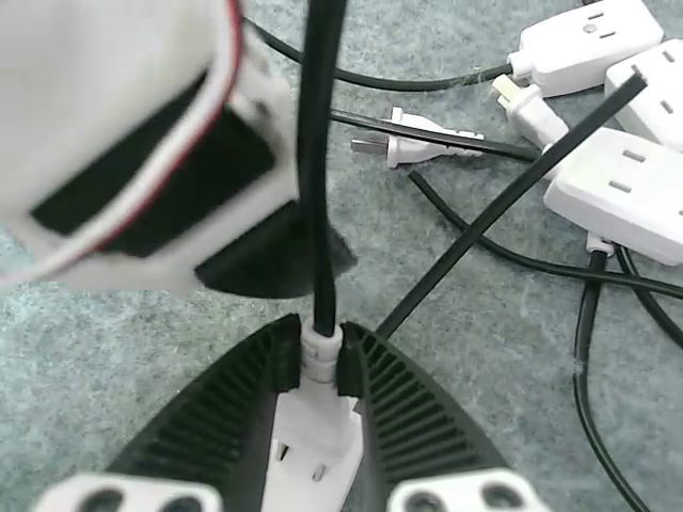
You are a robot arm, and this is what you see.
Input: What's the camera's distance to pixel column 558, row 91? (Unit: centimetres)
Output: 20.9 cm
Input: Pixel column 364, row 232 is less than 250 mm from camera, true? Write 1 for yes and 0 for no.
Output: 1
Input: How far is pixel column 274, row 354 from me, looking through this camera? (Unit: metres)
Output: 0.111 m
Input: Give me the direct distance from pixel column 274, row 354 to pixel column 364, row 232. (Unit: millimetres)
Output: 89 mm
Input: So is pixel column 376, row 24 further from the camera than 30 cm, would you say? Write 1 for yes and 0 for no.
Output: 0
